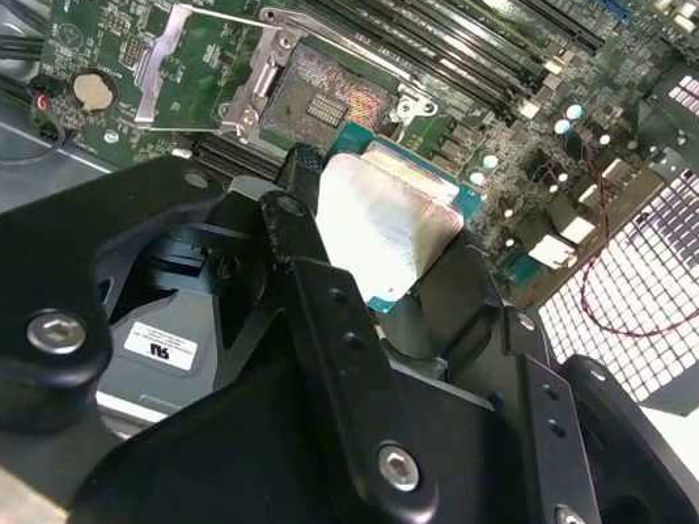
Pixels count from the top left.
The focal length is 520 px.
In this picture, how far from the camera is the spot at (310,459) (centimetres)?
6.7 cm
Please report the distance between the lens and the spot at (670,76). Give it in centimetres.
25.9 cm
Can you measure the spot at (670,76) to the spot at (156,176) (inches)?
10.6 in
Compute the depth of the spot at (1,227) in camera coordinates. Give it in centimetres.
6.9 cm
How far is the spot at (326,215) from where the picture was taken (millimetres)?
141 mm
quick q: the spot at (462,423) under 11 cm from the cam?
yes
